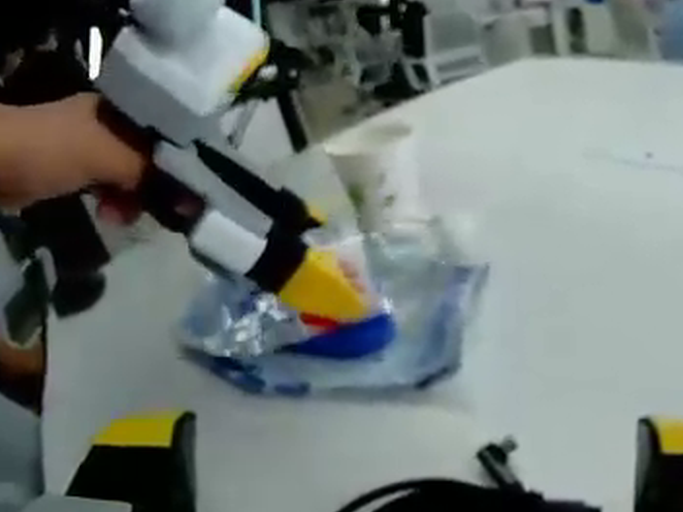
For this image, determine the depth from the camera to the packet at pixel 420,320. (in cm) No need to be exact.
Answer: 24
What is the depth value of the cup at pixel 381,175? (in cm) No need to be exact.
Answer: 31
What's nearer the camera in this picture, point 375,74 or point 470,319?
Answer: point 470,319
